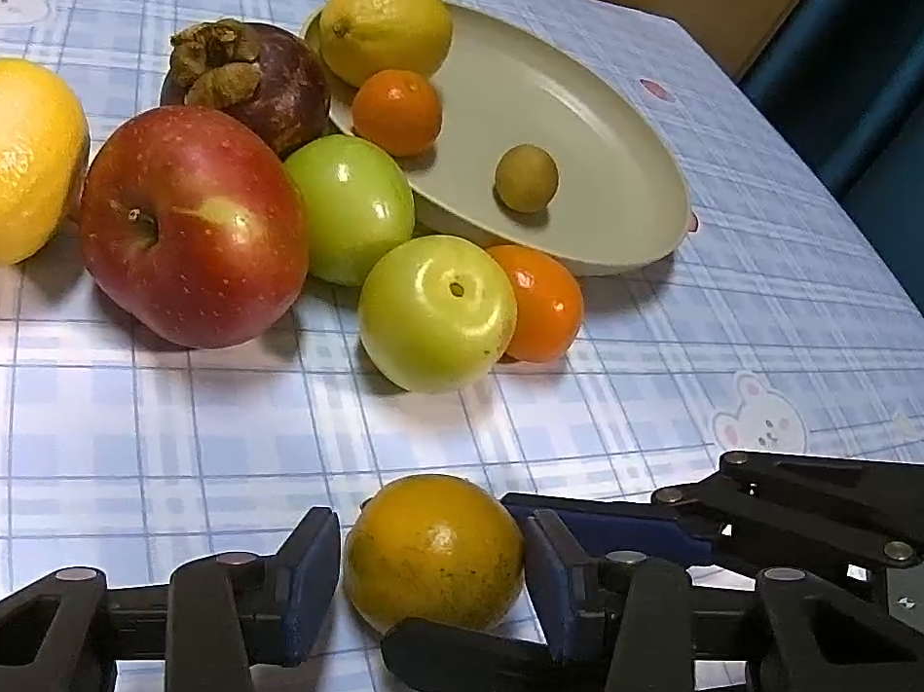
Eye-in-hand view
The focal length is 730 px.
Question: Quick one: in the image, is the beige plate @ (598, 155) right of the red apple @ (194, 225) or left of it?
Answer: right

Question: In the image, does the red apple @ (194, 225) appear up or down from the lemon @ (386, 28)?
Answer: down

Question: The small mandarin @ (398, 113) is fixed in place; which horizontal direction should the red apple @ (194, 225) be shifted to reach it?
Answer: right

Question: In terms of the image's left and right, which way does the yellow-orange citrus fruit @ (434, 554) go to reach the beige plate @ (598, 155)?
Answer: right

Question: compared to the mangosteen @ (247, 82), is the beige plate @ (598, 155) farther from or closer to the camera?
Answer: farther

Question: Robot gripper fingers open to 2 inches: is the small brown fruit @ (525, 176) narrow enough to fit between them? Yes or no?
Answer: yes

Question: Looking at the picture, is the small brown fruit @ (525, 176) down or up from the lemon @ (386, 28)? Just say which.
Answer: down

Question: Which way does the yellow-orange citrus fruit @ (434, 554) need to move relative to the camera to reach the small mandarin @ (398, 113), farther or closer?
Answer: farther

